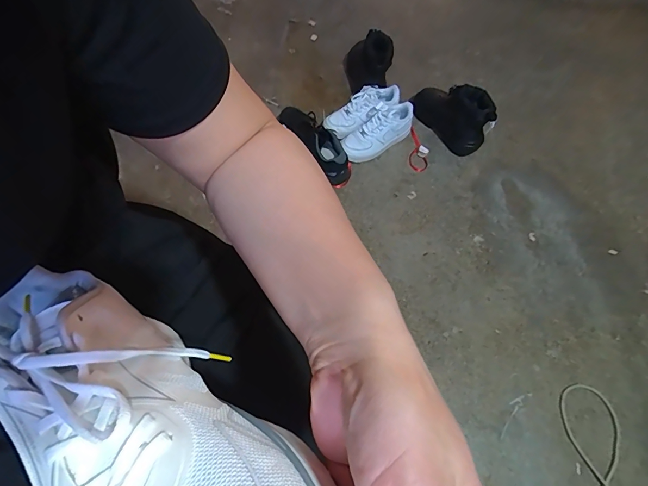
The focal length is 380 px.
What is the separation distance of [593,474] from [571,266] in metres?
0.525

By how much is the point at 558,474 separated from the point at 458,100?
3.319 feet

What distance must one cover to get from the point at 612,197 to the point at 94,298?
4.798 ft

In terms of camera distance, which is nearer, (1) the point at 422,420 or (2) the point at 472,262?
(1) the point at 422,420

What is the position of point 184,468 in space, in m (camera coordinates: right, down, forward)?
(-0.059, 0.096, 0.160)

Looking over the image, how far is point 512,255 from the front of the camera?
1.088m

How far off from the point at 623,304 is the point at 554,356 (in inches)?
11.26

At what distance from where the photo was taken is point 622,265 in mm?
1094

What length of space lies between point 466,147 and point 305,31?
0.775m

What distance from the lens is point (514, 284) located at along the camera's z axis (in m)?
1.042

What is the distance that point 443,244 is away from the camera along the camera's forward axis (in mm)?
1086

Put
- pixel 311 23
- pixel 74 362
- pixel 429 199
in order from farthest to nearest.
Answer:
pixel 311 23, pixel 429 199, pixel 74 362

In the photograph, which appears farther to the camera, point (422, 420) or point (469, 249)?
point (469, 249)

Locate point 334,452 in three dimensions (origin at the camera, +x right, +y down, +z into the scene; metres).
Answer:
(0.005, 0.107, 0.192)

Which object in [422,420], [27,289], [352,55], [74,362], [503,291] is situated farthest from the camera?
[352,55]

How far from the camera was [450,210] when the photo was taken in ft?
3.734

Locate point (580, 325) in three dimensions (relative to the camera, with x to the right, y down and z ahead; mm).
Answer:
(674, 216, 988)

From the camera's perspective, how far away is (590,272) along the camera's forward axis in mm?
1085

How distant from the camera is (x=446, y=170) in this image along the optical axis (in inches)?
47.35

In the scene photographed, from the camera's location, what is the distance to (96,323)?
214 millimetres

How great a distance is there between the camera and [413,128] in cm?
131.6

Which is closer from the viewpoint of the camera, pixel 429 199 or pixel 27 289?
pixel 27 289

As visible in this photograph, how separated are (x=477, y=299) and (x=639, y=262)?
515 millimetres
